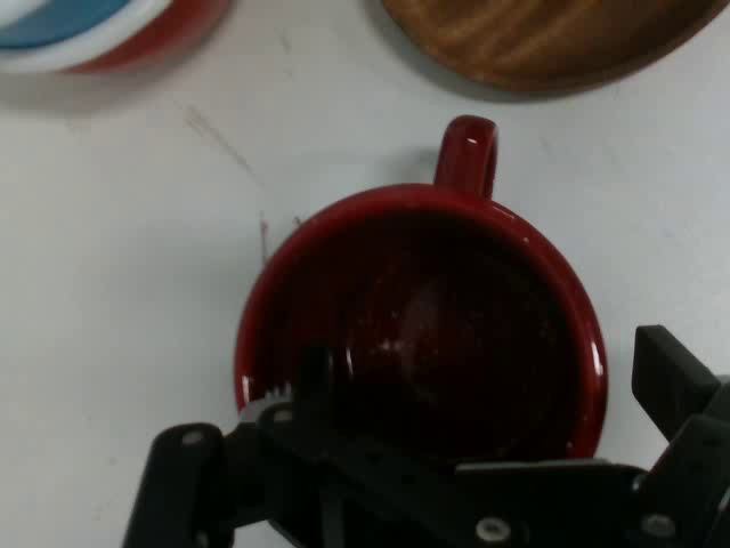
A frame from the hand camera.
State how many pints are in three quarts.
There are six pints in three quarts.
Guess how far the red mug at [422, 332] is from the lens. Give it in cm.
25.8 centimetres, roughly.
What's the camera's distance to pixel [136, 385]? Give it in cm.
The depth is 29.0 centimetres.
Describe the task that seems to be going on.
A gripper seems to be reaching for a dark red cup on a white surface, probably to pick it up.
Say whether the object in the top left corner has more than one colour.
Yes, it has blue, white and red bands.
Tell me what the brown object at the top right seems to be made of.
It seems to be made of wood.
